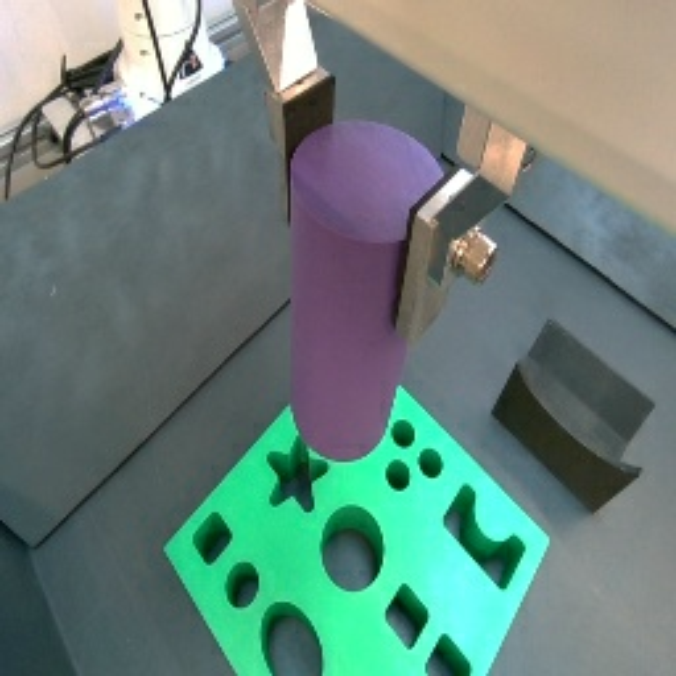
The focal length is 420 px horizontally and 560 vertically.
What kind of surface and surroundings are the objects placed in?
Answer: They sit on a flat dark grey surface enclosed by dark grey walls.
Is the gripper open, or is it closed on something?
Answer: Closed on an object
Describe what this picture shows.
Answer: A gripper holds a purple cylinder above a green board with variously shaped holes, while a dark block with a curved cutout lies to the right.
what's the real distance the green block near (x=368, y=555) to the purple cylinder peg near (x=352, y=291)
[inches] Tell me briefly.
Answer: Somewhere around 12.1 inches.
